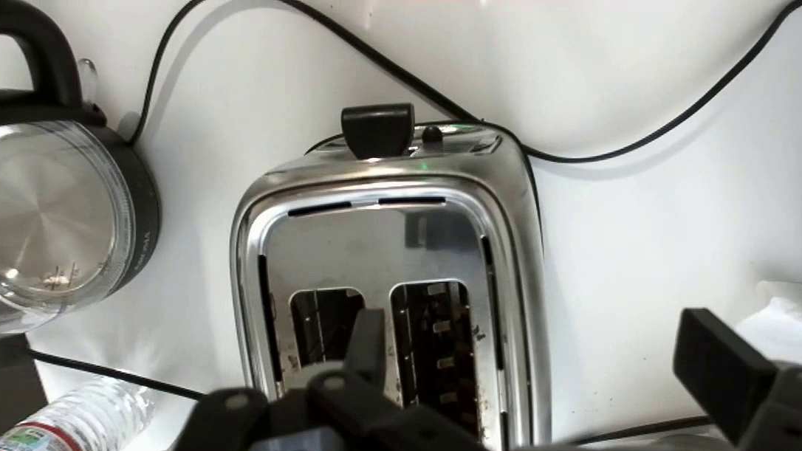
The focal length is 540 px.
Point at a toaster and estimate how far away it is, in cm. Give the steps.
Pixel: (388, 224)
Edge pixels: (233, 291), (541, 273)
Size in the image = sqrt((541 - 233)^2 + (291 - 273)^2) = 309 px
True size: about 15.0 cm
Depth = focal length * true size / size in the image = 540 * 15.0 / 309 = 26.2 cm
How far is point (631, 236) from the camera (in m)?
0.412
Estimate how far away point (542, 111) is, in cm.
39.6
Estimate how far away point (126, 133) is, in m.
0.431
